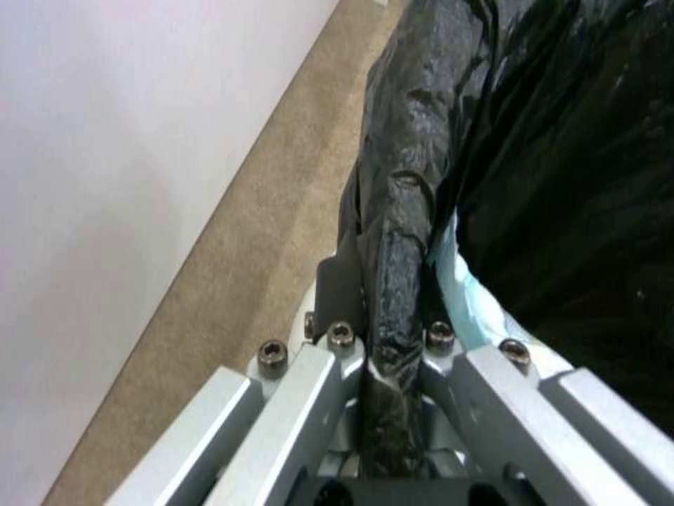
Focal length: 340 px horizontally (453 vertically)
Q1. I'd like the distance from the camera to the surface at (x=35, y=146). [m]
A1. Depth: 0.256 m.

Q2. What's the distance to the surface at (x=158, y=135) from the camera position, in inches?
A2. Looks like 15.5 in.

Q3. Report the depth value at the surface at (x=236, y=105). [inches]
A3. That's 22.3 in.

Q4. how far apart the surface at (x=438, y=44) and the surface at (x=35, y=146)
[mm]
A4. Somewhere around 293 mm.

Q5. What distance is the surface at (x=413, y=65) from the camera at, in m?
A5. I'd say 0.128 m.

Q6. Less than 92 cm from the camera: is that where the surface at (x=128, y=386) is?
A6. Yep

